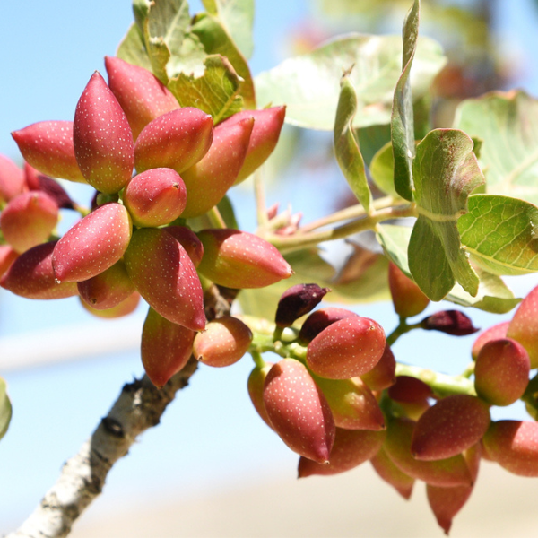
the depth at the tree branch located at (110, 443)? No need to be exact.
24 cm.
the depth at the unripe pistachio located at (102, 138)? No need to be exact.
19 cm.
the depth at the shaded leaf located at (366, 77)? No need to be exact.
27 cm.
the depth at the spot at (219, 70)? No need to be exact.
21 cm.
